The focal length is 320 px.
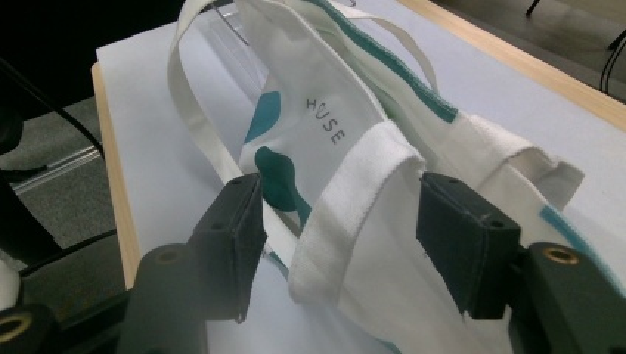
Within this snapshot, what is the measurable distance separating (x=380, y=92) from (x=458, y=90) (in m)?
0.290

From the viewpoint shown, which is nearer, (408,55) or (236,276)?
(236,276)

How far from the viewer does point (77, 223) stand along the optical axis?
1165 mm

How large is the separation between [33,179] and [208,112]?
4.373 ft

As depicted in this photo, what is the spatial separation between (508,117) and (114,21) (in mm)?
1393

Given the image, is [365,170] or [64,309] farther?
[64,309]

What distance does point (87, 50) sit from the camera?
1.252m

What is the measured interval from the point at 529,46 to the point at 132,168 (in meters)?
1.793

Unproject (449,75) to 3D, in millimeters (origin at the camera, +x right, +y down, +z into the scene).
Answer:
(182, -133, 424)

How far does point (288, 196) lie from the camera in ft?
0.978

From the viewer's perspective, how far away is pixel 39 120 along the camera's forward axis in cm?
153.5

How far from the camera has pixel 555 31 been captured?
1.559 m

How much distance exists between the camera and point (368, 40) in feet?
0.511

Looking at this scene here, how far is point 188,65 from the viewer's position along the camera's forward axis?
50.2 cm

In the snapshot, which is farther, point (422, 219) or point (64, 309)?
point (64, 309)

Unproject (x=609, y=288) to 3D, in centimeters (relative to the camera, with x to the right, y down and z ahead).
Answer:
(5.4, 2.0, 5.8)

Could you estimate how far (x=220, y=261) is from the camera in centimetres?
7.2

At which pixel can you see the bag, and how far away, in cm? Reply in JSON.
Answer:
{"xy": [325, 95], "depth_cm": 21.7}
